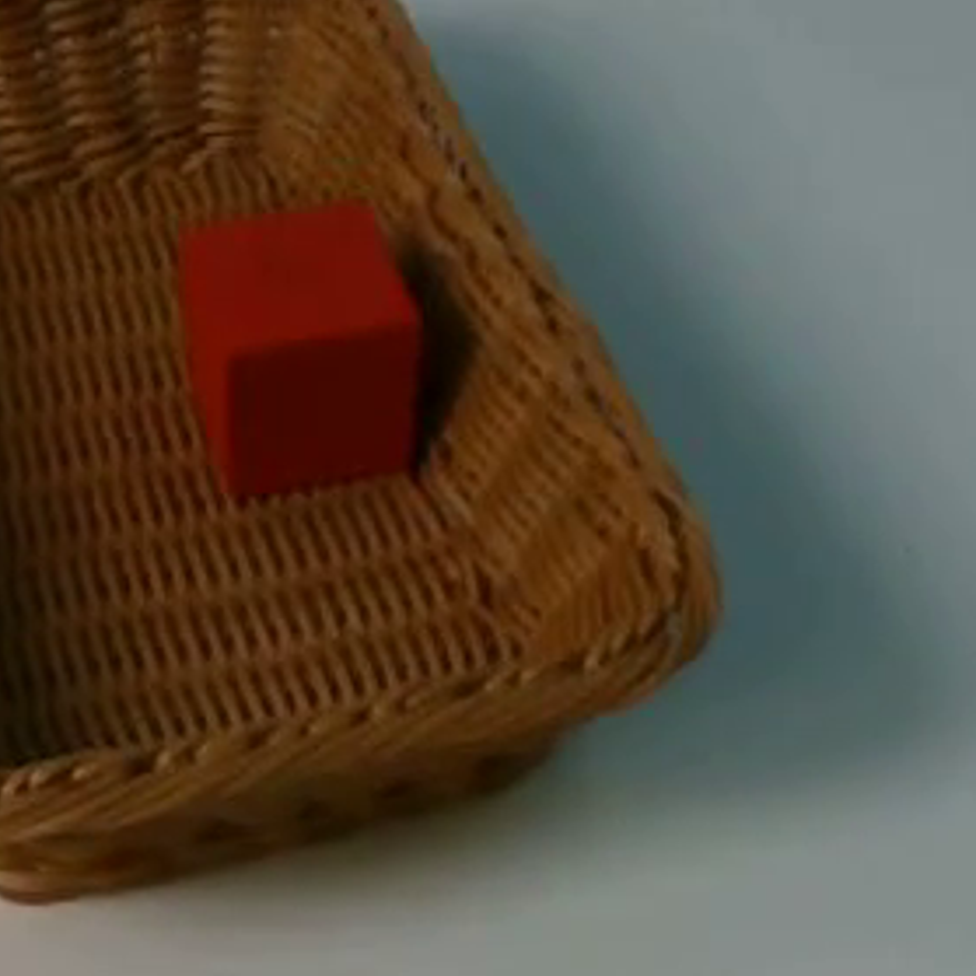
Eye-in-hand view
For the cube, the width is six centimetres.
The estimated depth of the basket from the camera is forty-eight centimetres.
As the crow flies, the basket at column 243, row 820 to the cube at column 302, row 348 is twelve centimetres.
